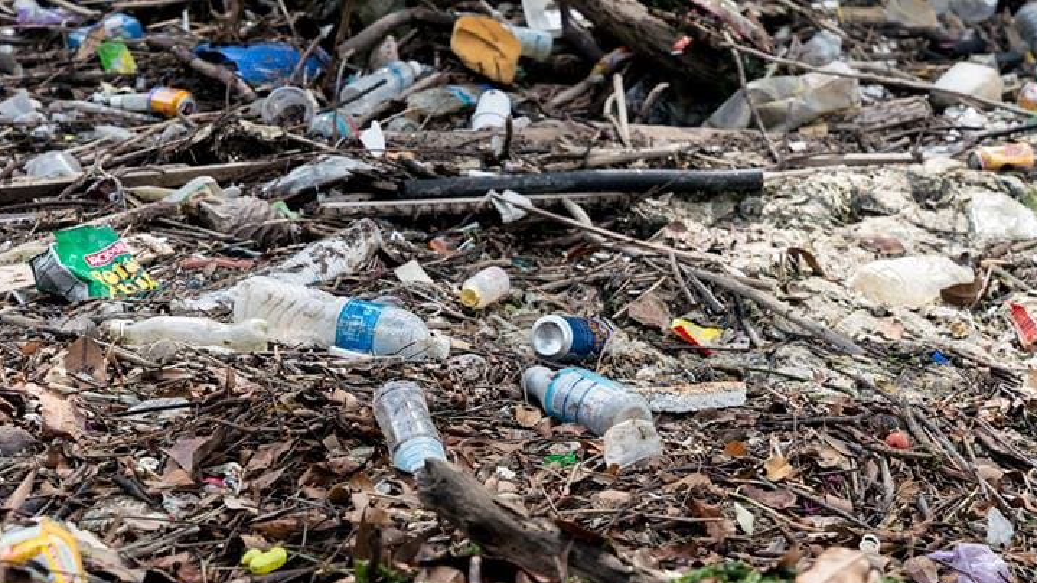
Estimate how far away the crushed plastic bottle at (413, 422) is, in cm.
327.0
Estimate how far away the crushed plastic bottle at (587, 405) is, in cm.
358.6
